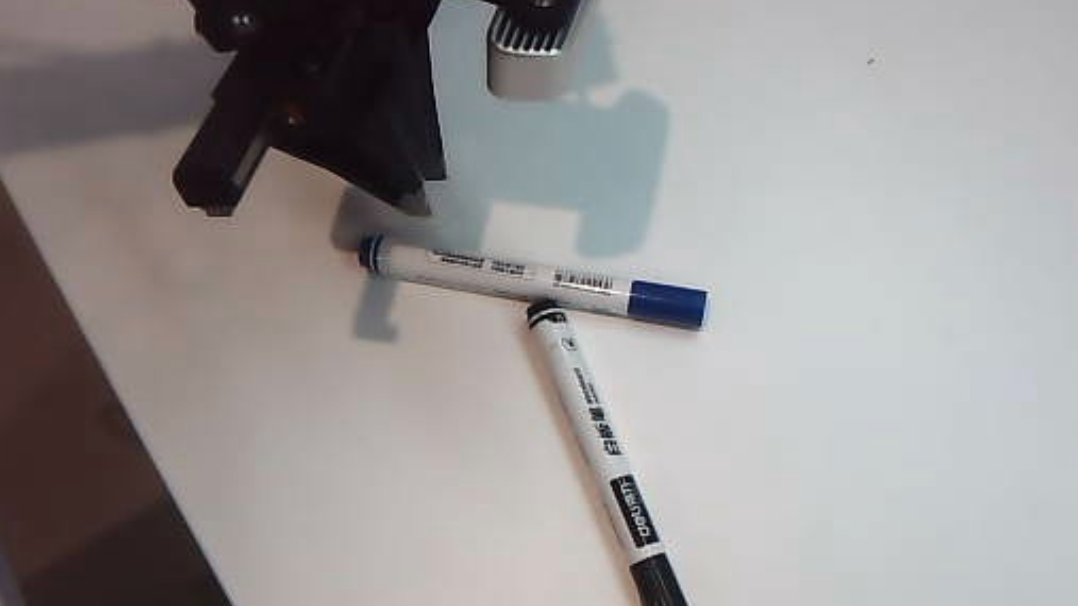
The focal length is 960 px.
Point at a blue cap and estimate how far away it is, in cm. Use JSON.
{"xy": [664, 303], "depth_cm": 39.2}
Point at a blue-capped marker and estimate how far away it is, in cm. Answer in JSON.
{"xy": [532, 281], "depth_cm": 39.9}
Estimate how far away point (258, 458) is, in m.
0.38
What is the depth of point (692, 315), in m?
0.39
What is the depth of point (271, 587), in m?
0.37
